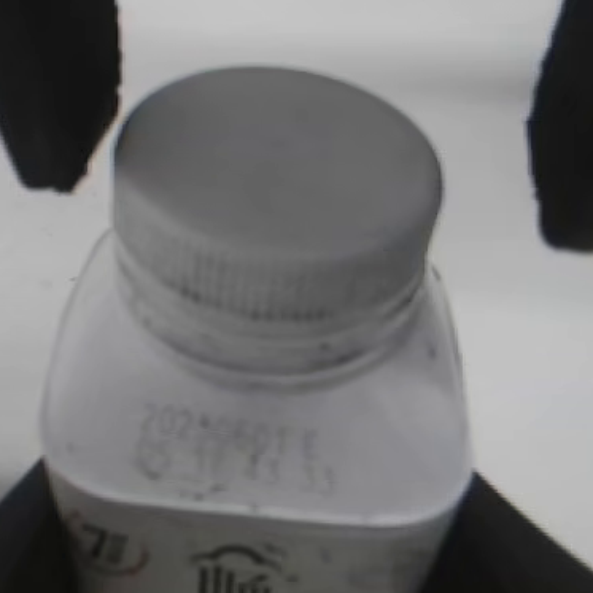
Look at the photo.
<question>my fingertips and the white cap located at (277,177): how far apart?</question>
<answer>The gap is 5.8 cm.</answer>
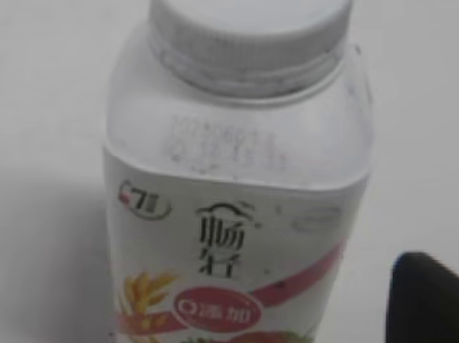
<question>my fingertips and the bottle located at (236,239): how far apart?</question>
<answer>The gap is 1.7 cm.</answer>
